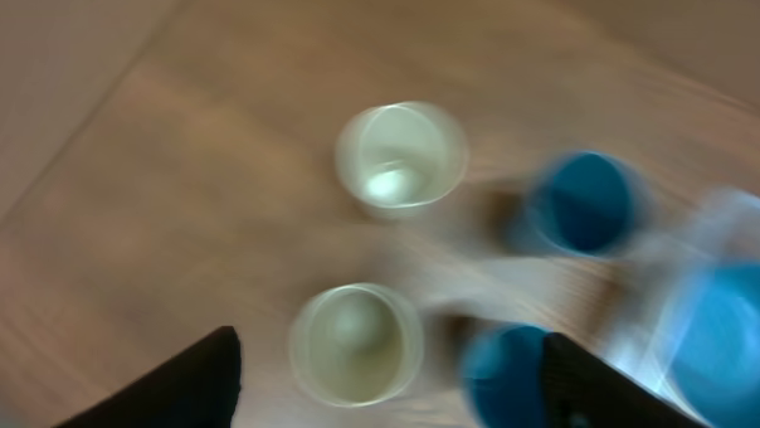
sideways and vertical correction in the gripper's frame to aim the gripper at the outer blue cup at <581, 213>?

7.6 inches right, 4.8 inches down

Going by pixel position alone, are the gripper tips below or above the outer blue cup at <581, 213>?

below

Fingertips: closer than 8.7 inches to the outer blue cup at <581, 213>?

no

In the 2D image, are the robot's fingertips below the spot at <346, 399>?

no

